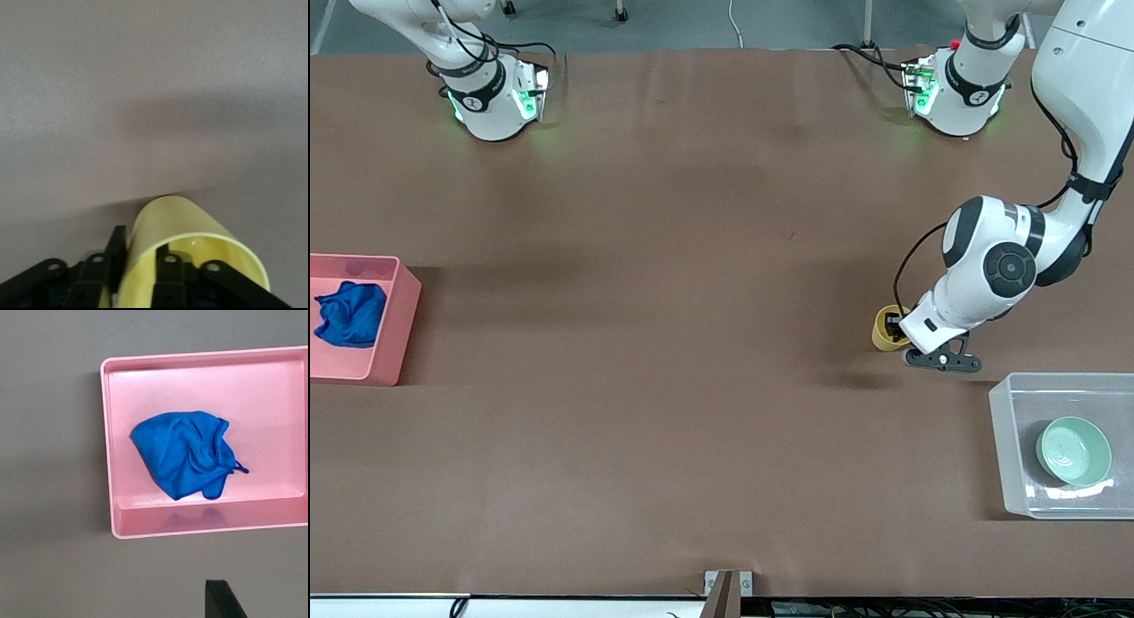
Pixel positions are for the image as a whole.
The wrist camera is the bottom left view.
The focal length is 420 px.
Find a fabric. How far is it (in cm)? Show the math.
Position in the image: (185, 452)
Opposite edges: (172, 411), (207, 499)
Apparent size = √((207 - 172)² + (499 - 411)²) = 95 px
Physical size ≈ 14.4 cm
Distance from the camera = focal length · physical size / apparent size = 420 · 14.4 / 95 = 63.7 cm
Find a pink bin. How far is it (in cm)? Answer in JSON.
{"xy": [225, 524], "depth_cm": 59.2}
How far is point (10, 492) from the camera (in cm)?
66.0
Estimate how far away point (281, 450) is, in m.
0.65
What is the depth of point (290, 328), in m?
0.63
